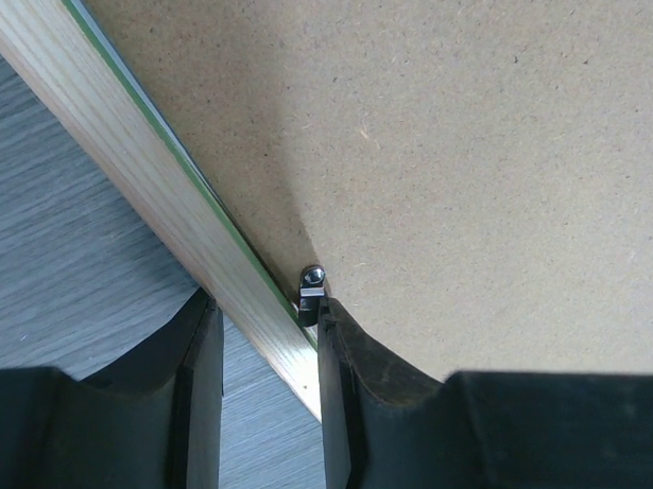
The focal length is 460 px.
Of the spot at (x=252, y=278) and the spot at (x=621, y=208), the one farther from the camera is the spot at (x=621, y=208).
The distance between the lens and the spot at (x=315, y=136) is 0.118 metres.
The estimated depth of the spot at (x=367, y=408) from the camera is 0.072 metres.
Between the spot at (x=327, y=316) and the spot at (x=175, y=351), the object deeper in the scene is the spot at (x=327, y=316).
